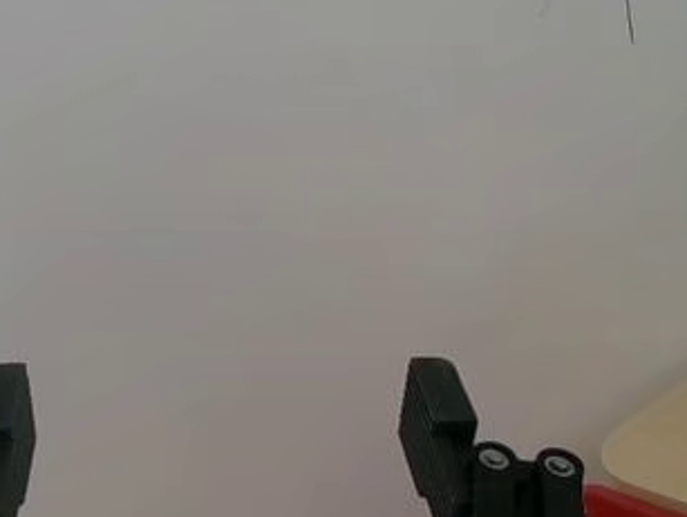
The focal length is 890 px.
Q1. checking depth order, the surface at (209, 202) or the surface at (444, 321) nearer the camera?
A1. the surface at (209, 202)

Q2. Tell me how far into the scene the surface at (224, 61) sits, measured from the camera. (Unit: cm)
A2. 47.8cm

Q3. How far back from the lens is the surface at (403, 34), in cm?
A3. 54.2cm

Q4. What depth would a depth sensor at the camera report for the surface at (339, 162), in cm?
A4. 51.9cm

